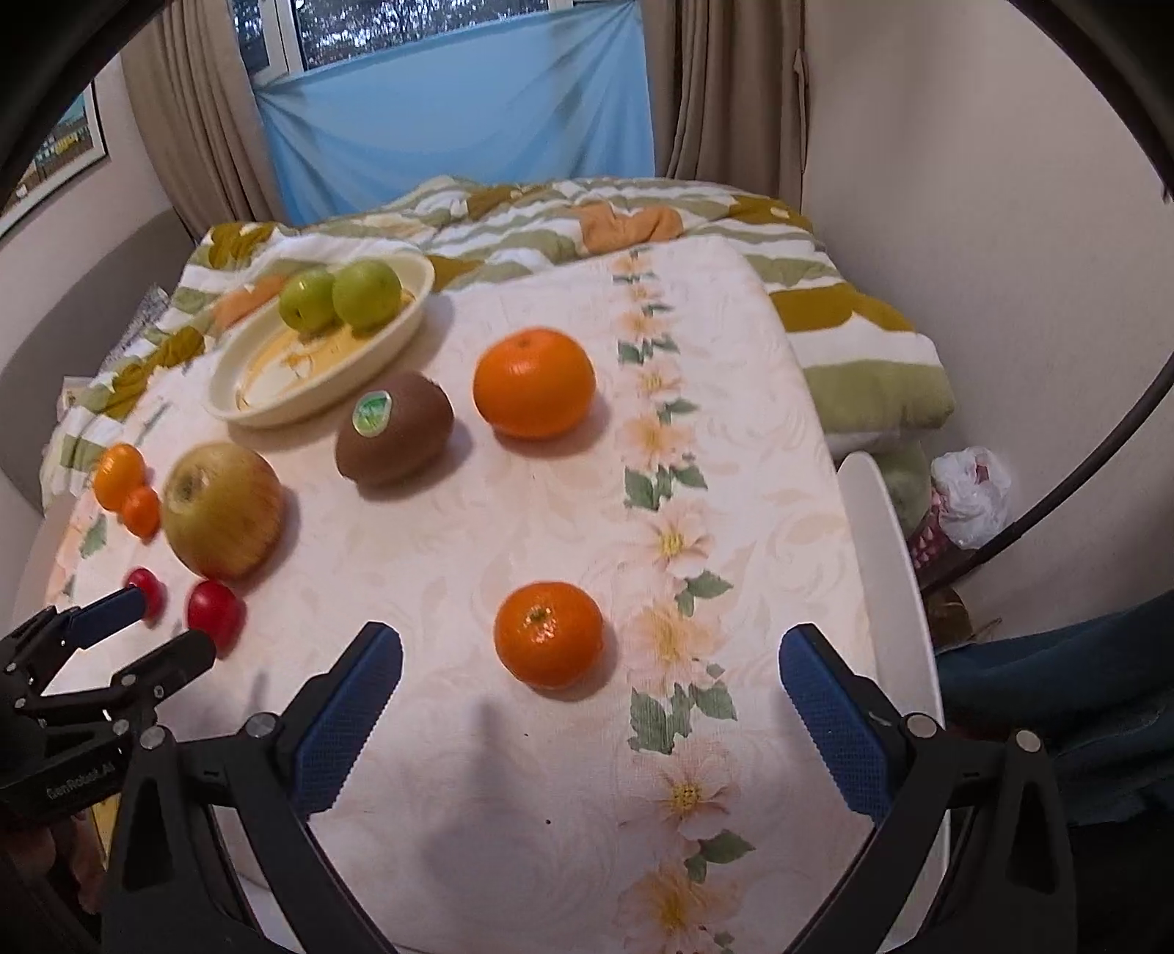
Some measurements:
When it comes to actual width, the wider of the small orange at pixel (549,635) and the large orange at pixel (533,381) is the large orange.
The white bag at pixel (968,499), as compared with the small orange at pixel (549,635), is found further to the right in the image.
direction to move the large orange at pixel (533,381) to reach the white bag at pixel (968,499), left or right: right
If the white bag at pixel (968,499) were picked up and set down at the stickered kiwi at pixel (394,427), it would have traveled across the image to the left.
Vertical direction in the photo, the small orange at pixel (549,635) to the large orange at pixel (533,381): up.
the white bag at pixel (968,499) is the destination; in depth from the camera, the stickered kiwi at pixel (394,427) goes farther
